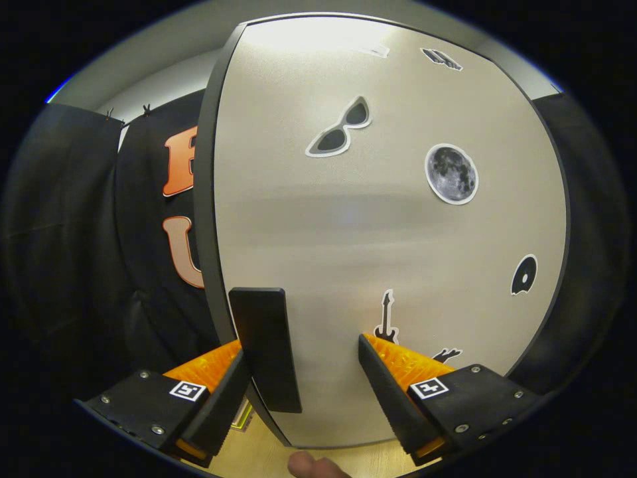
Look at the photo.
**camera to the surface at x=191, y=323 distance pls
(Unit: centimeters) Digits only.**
59.1

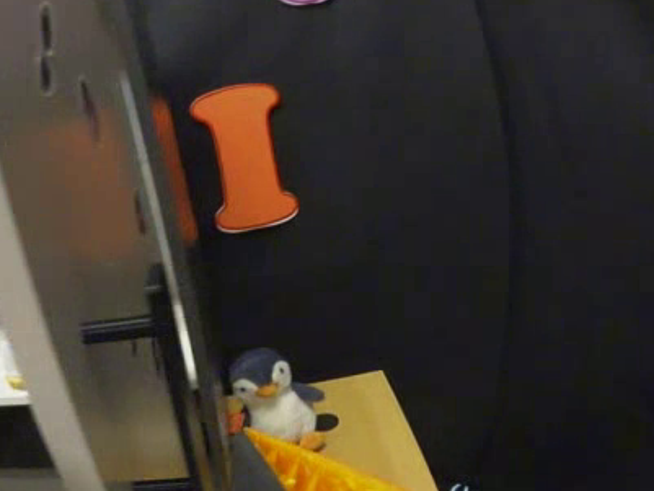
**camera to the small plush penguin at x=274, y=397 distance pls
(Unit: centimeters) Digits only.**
73.3

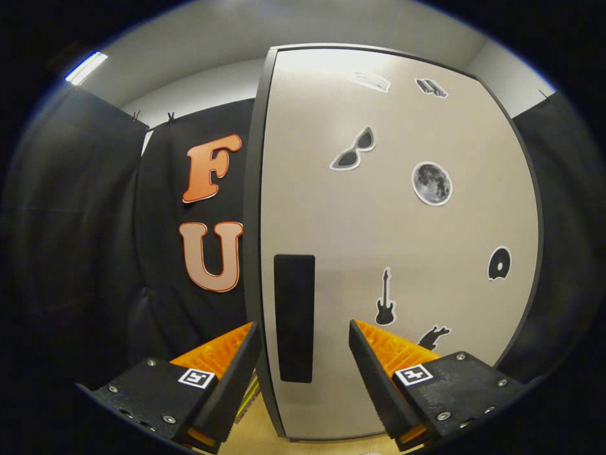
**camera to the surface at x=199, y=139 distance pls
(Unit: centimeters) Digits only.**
75.6

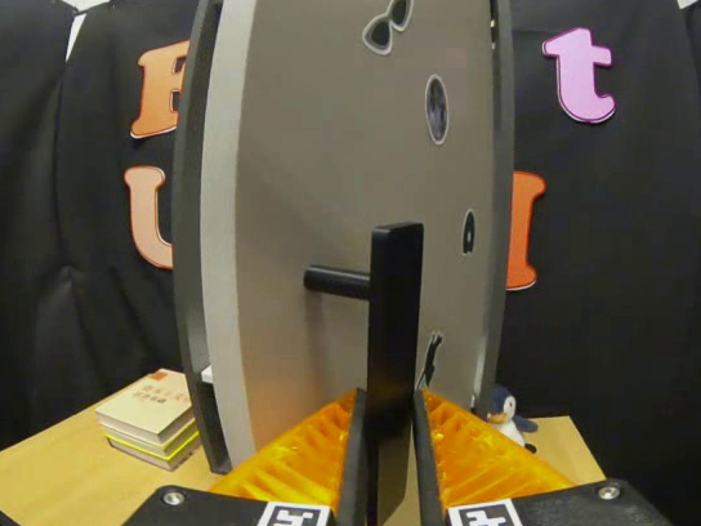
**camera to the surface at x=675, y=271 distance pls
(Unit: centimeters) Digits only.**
76.6

